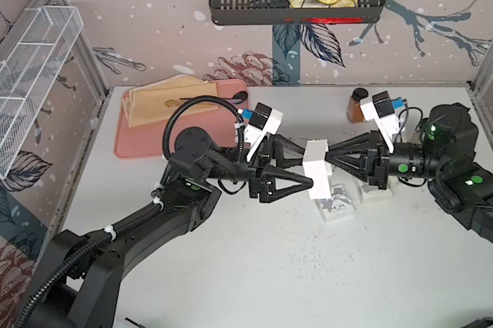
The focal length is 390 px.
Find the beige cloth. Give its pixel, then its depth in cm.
(156, 100), 119.5 cm
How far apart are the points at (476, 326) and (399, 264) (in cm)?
22.0
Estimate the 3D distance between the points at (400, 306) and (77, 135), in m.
0.96
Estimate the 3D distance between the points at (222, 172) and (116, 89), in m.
0.73
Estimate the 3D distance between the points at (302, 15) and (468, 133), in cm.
47.7
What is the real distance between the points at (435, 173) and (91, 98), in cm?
105.2
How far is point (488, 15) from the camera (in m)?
1.08
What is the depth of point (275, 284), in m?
0.85
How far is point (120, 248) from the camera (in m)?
0.48
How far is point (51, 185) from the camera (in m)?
1.02
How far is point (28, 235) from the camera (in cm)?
91.1
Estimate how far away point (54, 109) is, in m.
1.02
